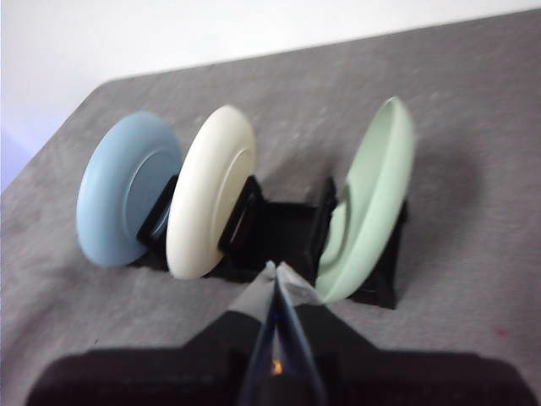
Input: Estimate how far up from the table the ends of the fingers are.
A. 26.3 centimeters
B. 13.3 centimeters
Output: A.
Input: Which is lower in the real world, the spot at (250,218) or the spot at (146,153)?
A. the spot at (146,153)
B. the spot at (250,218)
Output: B.
